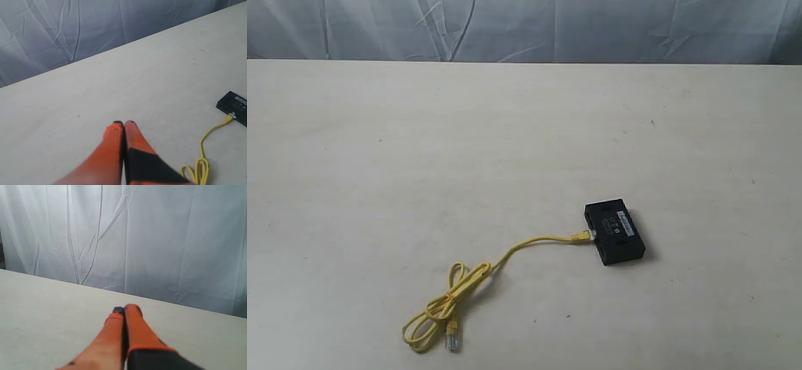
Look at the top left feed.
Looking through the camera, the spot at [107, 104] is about 532 millimeters away.
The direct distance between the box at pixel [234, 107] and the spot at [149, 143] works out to 221 millimeters.
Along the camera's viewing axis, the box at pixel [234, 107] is 459 millimeters out.
